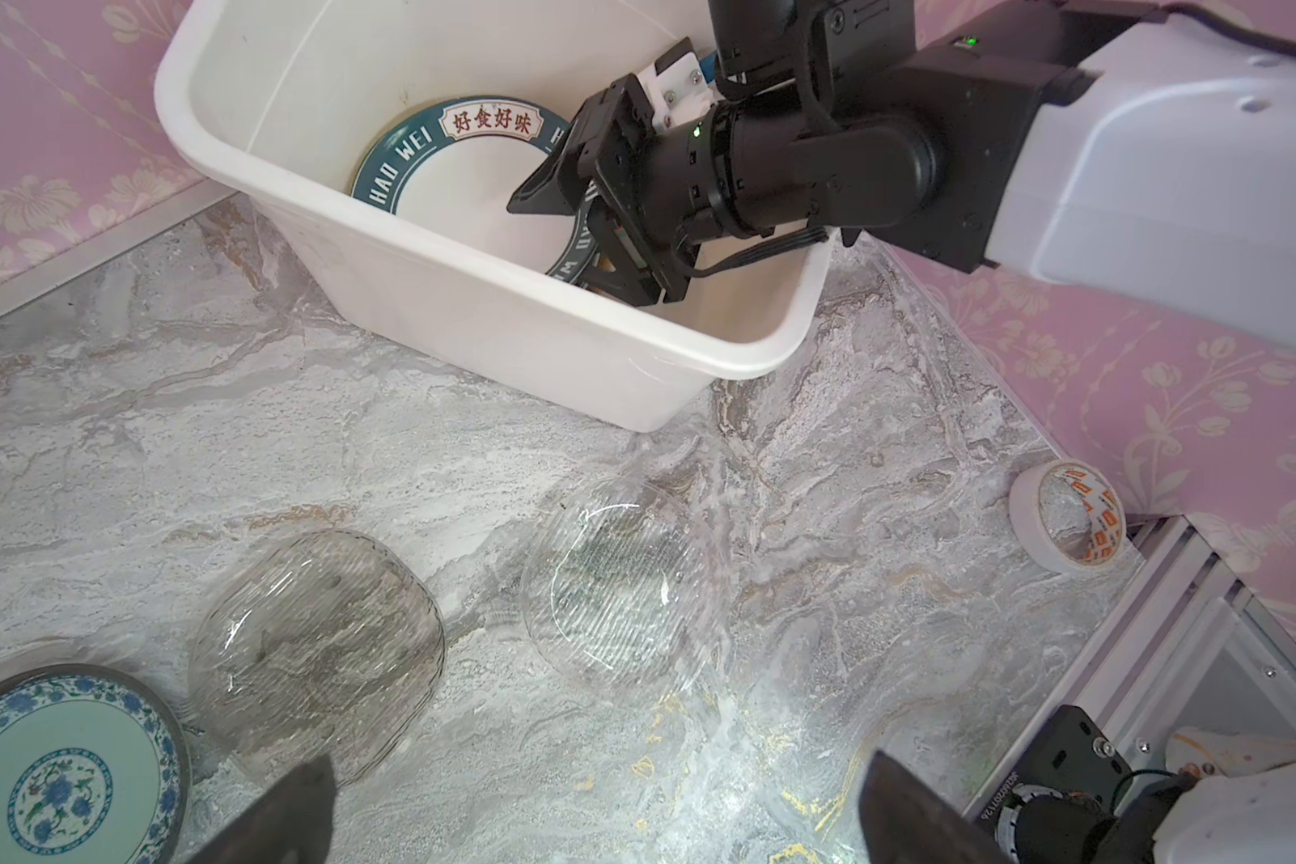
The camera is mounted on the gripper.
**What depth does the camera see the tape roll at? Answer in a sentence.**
The tape roll lies at roughly 0.467m from the camera.

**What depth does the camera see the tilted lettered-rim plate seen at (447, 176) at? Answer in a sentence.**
The tilted lettered-rim plate seen at (447, 176) lies at roughly 0.413m from the camera.

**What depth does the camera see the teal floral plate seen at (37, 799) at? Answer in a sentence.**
The teal floral plate seen at (37, 799) lies at roughly 0.325m from the camera.

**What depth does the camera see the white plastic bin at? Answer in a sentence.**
The white plastic bin lies at roughly 0.250m from the camera.

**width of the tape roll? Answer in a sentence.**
The estimated width of the tape roll is 0.101m.

